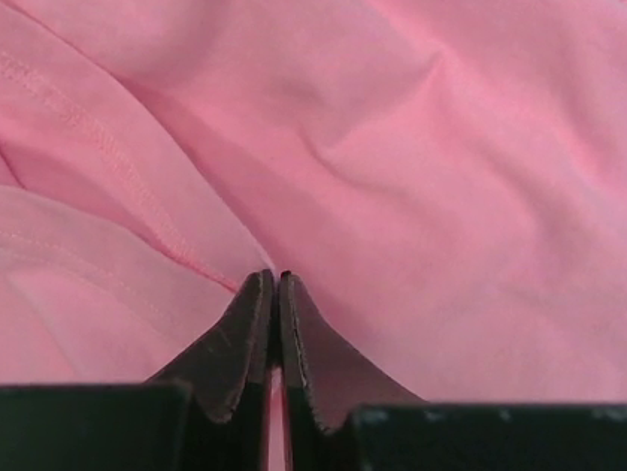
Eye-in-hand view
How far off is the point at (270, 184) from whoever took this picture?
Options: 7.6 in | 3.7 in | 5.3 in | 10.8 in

7.6 in

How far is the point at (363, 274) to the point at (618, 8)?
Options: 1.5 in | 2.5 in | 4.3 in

4.3 in

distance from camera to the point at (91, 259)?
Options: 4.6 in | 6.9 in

6.9 in

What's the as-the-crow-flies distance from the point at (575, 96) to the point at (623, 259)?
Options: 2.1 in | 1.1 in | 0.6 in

2.1 in

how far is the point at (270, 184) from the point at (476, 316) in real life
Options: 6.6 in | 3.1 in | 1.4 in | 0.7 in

3.1 in

